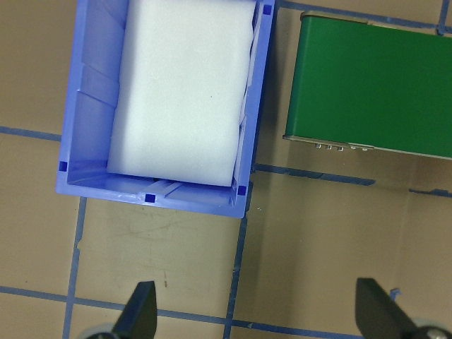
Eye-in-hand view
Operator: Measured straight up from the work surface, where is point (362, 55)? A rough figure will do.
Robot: 69 millimeters
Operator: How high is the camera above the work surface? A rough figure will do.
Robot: 481 millimeters
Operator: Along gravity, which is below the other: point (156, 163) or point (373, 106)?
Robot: point (156, 163)
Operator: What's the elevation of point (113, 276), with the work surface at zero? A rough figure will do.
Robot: 0 millimeters
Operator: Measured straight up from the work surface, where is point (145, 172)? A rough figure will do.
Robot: 34 millimeters
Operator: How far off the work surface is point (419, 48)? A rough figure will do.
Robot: 69 millimeters
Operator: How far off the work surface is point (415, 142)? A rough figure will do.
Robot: 70 millimeters
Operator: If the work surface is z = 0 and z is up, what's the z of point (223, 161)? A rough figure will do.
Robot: 31 millimeters
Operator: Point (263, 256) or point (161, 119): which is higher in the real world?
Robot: point (161, 119)
